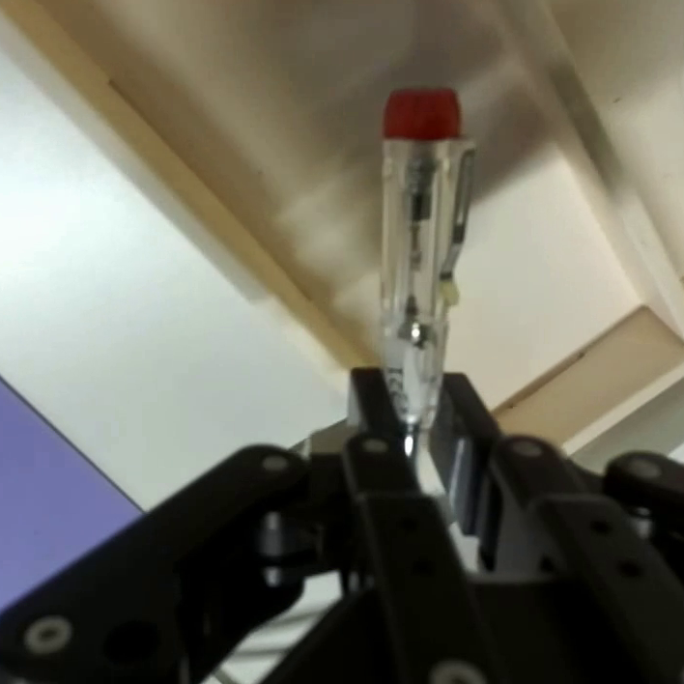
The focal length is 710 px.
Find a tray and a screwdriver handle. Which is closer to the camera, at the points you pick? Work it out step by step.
Tray: pixel (185, 178), depth ≈ 18.9 cm
Screwdriver handle: pixel (416, 239), depth ≈ 15.1 cm
Comparison: 15.1 < 18.9
Closer to the camera: screwdriver handle
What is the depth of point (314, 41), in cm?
17.3
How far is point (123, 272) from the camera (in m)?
0.202
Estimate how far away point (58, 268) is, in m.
0.199
